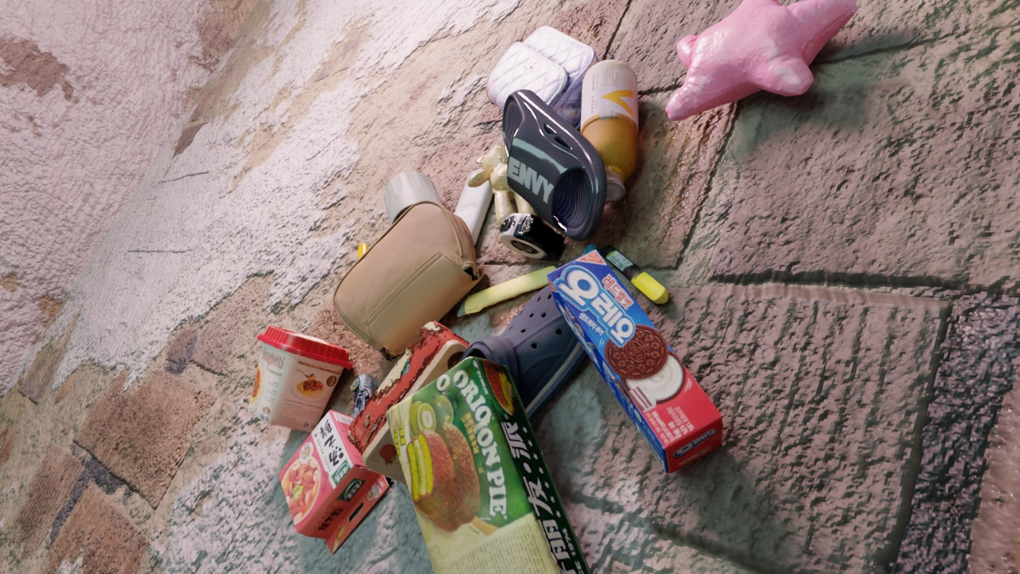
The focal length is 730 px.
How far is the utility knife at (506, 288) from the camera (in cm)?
88.2
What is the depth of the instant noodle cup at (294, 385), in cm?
102.3
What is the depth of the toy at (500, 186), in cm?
95.8
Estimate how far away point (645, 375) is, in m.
0.615
